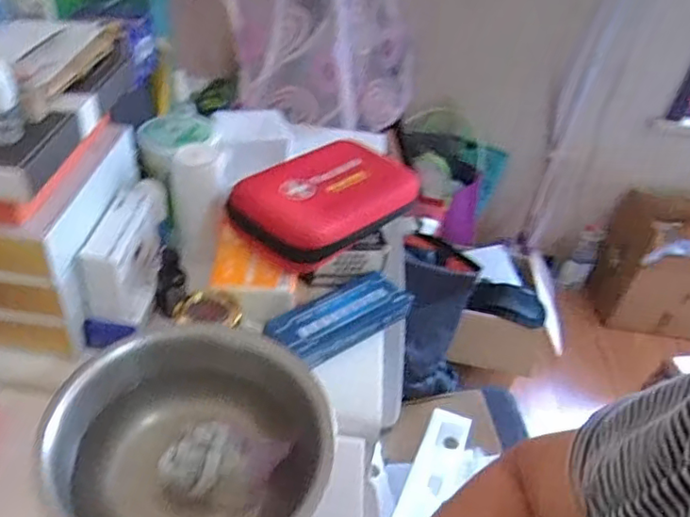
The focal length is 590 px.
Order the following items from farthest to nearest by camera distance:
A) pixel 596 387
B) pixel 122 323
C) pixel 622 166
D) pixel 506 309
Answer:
1. pixel 596 387
2. pixel 622 166
3. pixel 506 309
4. pixel 122 323

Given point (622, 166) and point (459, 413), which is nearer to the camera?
point (459, 413)

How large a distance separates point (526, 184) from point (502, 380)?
66.2 cm

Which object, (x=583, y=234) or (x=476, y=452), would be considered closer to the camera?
(x=476, y=452)

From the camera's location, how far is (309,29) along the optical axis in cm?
82.6

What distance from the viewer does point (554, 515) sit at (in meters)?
0.373

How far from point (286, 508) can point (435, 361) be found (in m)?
0.937

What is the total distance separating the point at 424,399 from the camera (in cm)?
131.1

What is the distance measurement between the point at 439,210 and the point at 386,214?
1.070 m

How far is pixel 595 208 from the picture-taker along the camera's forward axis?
197.2 cm

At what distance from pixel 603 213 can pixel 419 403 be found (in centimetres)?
107.0

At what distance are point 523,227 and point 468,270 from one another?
2.297 ft

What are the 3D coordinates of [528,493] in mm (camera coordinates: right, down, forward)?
(116, 150, 382)

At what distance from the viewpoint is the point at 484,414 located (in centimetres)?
132.4

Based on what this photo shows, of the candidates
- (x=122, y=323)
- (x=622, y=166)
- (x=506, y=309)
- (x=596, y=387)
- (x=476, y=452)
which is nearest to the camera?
(x=122, y=323)

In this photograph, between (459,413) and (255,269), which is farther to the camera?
(459,413)

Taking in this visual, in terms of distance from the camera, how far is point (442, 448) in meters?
1.265

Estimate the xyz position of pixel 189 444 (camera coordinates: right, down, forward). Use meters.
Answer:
(-0.120, 0.143, 0.442)

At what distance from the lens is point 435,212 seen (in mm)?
1675

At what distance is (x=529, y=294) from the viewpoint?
1592 millimetres

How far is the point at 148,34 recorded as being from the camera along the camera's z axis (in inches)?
25.24

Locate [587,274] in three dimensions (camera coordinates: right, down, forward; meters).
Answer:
(0.839, 0.056, 2.117)

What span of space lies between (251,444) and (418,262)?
0.853m
